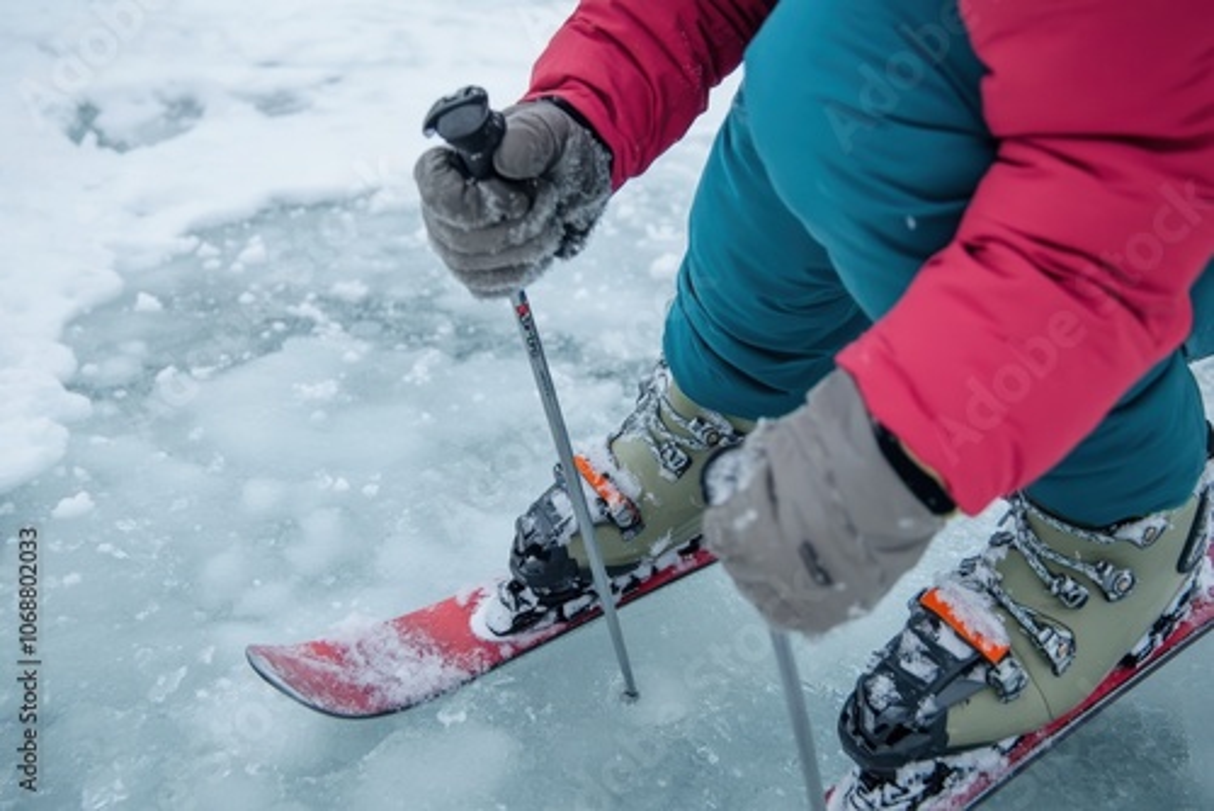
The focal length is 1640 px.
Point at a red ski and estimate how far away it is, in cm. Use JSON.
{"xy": [421, 651], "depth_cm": 175.8}
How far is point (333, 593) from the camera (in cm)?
186.2
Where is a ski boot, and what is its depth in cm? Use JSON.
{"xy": [620, 508], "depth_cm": 176.3}
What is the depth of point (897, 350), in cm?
113.7
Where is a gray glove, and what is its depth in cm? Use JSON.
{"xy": [814, 513], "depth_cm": 114.8}
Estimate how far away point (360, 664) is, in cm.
174.3
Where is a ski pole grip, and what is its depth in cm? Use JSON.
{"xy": [467, 127], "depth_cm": 138.8}
